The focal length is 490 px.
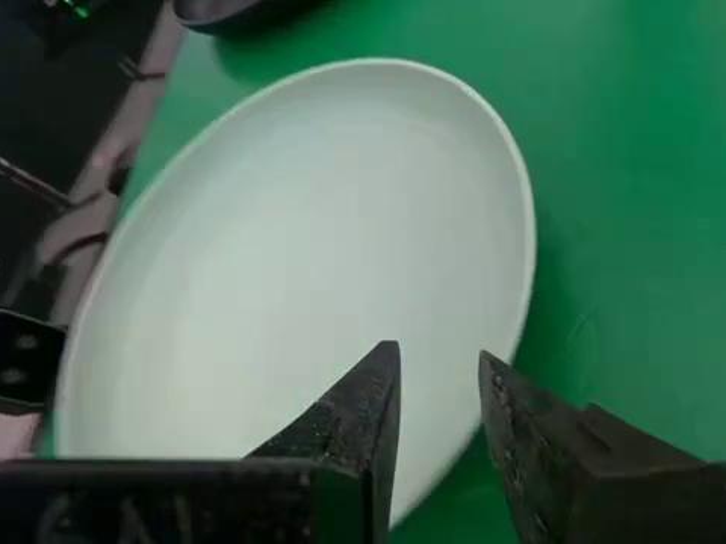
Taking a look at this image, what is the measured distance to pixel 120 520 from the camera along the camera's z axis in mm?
38

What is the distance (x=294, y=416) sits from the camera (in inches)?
6.35

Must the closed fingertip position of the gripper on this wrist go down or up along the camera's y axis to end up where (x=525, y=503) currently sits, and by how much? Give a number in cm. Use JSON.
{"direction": "down", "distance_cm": 1.8}

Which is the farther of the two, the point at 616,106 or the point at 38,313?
the point at 38,313

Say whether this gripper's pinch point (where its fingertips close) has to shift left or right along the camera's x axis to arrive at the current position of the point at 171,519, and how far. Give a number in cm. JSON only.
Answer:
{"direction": "left", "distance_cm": 3.0}

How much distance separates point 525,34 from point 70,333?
25.9 centimetres

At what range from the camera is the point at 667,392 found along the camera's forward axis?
109 millimetres

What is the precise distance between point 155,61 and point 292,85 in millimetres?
2669

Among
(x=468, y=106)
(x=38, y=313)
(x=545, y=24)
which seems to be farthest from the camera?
(x=38, y=313)

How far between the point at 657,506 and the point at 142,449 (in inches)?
7.16

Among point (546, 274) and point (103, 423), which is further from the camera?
point (103, 423)

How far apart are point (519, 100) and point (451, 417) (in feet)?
0.373

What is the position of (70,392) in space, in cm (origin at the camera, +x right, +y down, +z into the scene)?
(-11.2, 4.6, 19.2)

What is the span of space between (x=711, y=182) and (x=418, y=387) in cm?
9.7

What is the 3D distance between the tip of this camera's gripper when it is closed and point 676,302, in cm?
6.3

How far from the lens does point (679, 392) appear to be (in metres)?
0.108

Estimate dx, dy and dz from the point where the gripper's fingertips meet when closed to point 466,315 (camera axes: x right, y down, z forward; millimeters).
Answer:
(15, -6, 35)

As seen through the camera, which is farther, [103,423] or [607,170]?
[103,423]

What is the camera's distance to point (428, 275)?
0.158 meters

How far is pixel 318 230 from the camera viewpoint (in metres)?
0.194

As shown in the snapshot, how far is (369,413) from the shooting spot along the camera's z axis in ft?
0.236

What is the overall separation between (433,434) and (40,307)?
22.6 centimetres

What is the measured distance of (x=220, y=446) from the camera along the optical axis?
0.172 meters

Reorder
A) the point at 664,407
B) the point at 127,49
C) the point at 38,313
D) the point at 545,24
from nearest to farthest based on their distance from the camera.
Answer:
the point at 664,407
the point at 545,24
the point at 38,313
the point at 127,49

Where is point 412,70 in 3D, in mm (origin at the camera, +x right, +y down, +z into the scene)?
(18, -72, 174)

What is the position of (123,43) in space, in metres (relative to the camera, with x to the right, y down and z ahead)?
(-1.132, -1.086, 2.364)

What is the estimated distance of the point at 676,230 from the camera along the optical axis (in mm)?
124
